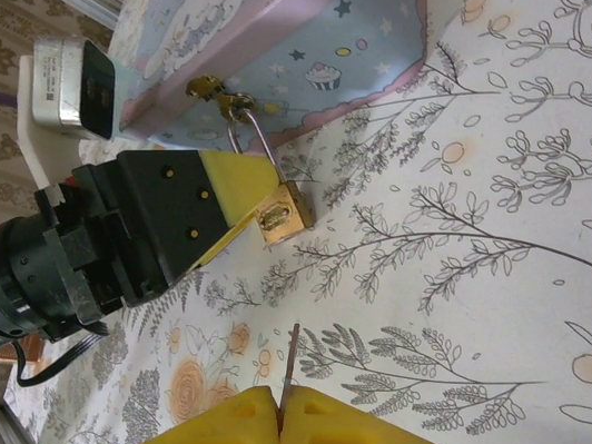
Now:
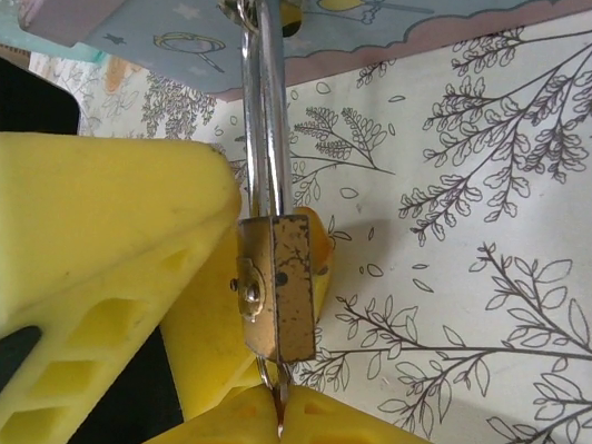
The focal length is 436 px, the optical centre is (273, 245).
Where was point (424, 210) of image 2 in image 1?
[332, 195]
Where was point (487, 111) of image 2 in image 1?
[357, 150]
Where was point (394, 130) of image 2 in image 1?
[321, 162]
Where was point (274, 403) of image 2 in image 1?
on the gripper
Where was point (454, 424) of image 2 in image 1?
[342, 285]
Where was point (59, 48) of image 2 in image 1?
[121, 131]
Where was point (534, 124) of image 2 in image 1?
[372, 152]
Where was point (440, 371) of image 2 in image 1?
[337, 264]
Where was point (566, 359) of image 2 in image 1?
[380, 242]
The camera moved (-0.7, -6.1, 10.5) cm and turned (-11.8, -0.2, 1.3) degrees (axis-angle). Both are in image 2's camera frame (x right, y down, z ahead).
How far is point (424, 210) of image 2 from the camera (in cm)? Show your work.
Same point in image 1: (332, 195)
Lens distortion: small
With the camera's turn undone = (332, 195) rotated by (11.8, 0.2, -1.3) degrees = (334, 99)
Shift in y = 99 - 210 = -111 px
Pixels from centre = 99 - 245 = -146 px
Depth = (focal length · move down - pixels from centre · move ahead) / shift = (436 · (-6.1) - (-146) · 10.5) / (-111) = (-2659.6 - (-1533)) / (-111) = -1126.6 / (-111) = 10.1 cm
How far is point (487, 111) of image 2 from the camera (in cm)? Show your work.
Same point in image 1: (357, 150)
Lens distortion: small
With the camera's turn undone = (357, 150) rotated by (11.8, 0.2, -1.3) degrees = (361, 48)
Shift in x = 361 - 487 = -126 px
Pixels from centre = 361 - 273 = 88 px
Depth = (focal length · move right - pixels from centre · move ahead) / shift = (436 · (-0.7) - 88 · 10.5) / (-126) = (-305.2 - 924) / (-126) = -1229.2 / (-126) = 9.8 cm
